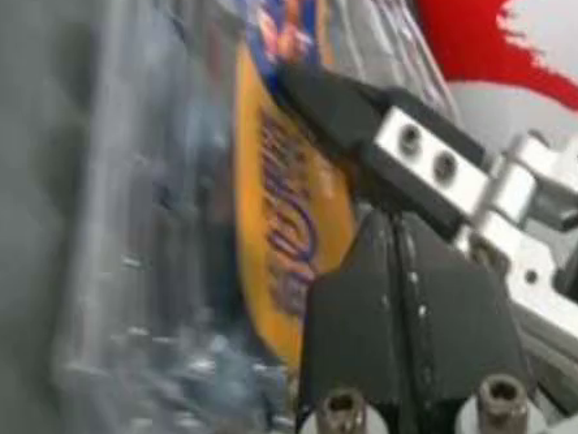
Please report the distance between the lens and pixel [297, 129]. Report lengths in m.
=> 0.172
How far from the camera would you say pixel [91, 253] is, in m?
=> 0.138
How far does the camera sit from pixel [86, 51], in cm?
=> 15.6
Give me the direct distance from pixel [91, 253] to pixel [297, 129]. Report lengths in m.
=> 0.060
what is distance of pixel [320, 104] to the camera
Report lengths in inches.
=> 6.5
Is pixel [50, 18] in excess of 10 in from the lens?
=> nope
